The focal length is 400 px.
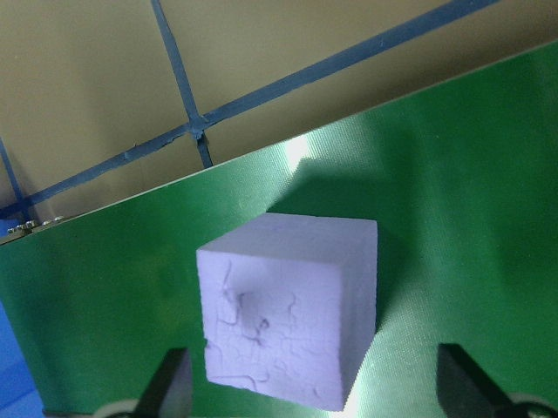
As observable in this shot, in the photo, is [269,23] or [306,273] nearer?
[306,273]

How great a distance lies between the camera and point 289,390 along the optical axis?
0.488ft

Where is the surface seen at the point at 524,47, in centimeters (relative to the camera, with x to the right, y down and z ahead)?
(12.1, -8.1, 20.1)

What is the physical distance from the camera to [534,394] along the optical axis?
0.168 meters

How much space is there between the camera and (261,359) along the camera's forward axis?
0.152 m

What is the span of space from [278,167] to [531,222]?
11.0 centimetres

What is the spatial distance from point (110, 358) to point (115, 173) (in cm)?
15.0

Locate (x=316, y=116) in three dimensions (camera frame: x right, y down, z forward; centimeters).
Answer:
(2.2, -5.9, 25.6)

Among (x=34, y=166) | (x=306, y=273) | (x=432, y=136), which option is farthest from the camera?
(x=34, y=166)

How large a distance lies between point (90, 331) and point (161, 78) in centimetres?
19.5

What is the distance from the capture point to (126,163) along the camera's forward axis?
33.7 centimetres

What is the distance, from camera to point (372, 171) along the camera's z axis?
179 millimetres

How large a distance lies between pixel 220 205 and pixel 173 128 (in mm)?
118

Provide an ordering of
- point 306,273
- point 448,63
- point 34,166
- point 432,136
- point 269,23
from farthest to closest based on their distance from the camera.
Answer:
point 34,166 > point 269,23 > point 448,63 > point 432,136 > point 306,273

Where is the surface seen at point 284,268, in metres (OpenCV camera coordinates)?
(0.001, 0.021, 0.141)

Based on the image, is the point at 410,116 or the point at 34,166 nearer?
the point at 410,116

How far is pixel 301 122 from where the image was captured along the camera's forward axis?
262 millimetres

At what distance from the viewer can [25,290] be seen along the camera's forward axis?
32.1cm

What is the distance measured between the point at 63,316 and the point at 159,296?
0.347 ft

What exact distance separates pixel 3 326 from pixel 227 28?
304 millimetres

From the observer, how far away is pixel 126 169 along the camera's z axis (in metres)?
0.339

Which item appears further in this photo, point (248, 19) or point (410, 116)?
point (248, 19)

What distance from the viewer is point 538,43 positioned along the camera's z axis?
0.198 m
